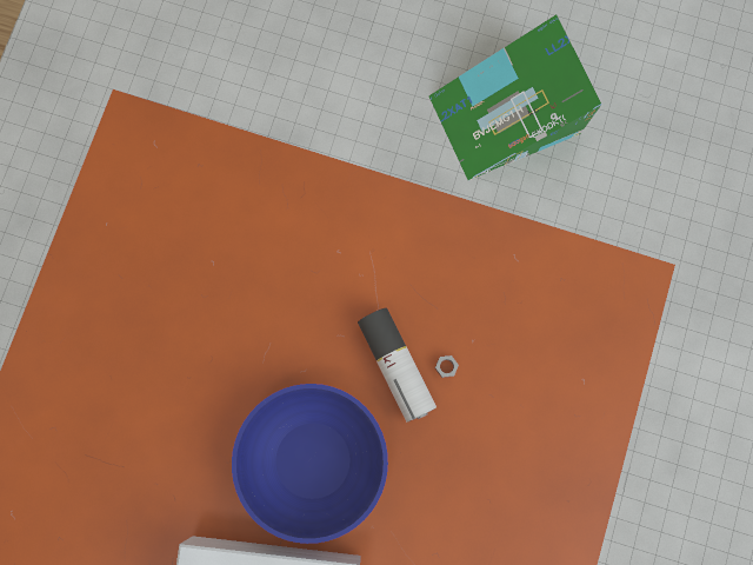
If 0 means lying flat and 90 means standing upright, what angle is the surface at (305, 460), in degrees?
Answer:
0
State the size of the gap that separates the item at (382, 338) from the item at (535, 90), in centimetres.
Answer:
10.4
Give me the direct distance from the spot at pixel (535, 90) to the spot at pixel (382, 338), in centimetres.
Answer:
18.6
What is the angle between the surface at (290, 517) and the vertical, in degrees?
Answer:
43
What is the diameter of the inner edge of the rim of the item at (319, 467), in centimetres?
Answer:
8.7
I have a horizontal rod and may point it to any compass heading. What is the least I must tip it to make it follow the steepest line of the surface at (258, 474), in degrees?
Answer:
43
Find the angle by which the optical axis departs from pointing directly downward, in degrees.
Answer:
10
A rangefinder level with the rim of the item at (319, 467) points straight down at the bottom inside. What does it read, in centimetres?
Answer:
2.9
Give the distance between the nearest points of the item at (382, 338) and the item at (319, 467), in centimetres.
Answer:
2.0
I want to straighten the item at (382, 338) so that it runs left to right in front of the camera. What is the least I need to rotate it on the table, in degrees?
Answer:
64
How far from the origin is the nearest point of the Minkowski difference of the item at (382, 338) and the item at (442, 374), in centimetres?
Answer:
1.1
